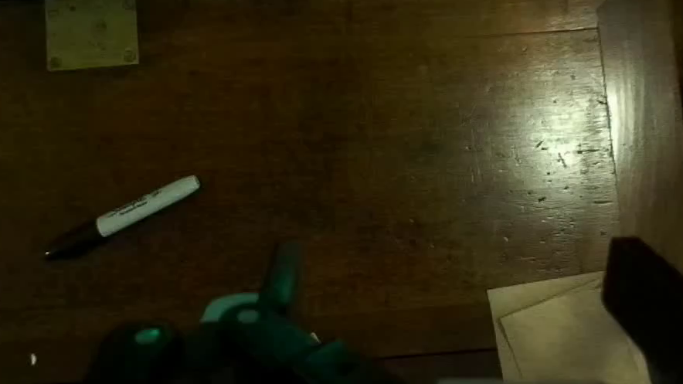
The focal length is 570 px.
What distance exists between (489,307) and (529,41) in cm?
21.9

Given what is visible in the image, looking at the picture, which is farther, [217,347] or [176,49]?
[176,49]

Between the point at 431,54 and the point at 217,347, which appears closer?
the point at 217,347

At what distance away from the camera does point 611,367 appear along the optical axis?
1.478 feet

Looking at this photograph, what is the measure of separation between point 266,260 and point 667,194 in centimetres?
33.2

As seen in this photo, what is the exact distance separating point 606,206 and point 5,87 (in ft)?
1.66

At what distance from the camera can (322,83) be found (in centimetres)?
46.3

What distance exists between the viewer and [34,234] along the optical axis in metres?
0.48

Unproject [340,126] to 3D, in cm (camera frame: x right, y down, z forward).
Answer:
(-0.1, -5.4, 46.3)

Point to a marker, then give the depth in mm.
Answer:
[125,218], 465 mm

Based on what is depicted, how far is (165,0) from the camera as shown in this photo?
467 millimetres

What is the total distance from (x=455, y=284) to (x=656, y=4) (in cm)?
27.9

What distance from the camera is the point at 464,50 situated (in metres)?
0.46

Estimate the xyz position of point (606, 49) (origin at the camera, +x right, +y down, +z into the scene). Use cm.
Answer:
(21.4, -11.6, 45.4)

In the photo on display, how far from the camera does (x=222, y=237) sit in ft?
1.54

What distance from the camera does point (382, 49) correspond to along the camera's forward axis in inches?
18.10

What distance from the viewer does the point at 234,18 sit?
0.46 m
